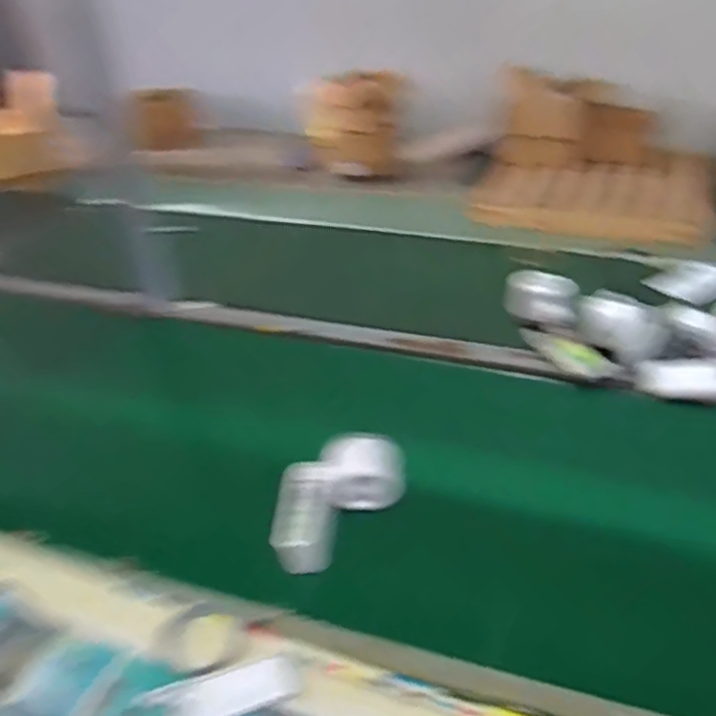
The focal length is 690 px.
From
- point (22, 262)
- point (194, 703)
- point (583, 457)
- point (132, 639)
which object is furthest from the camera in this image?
point (22, 262)

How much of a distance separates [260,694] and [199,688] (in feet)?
0.152

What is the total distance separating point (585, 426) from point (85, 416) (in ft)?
2.091

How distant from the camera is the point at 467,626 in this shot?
750mm

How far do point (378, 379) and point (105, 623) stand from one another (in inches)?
15.56

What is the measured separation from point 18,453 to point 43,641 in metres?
0.407

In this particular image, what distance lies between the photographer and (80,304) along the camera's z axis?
3.508ft

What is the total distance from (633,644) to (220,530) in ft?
1.500

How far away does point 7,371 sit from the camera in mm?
1011

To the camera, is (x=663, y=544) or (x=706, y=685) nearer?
(x=706, y=685)

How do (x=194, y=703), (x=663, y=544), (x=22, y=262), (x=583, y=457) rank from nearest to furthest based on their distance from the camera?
(x=194, y=703), (x=663, y=544), (x=583, y=457), (x=22, y=262)

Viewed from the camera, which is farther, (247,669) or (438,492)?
(438,492)

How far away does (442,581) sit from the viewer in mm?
776

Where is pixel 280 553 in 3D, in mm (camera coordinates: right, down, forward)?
(-62, 166, 584)

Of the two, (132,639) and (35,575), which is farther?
(35,575)

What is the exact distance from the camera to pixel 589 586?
0.704 metres

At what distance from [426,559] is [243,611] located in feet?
0.919

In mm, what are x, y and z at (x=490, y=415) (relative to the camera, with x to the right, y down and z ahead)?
(160, 70, 806)

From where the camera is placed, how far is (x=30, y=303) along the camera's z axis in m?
1.077

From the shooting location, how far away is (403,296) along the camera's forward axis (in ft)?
3.671

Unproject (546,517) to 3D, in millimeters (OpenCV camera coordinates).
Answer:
(214, 180, 750)

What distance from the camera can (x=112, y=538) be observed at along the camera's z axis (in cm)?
80.3

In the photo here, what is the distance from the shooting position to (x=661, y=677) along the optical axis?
0.618m
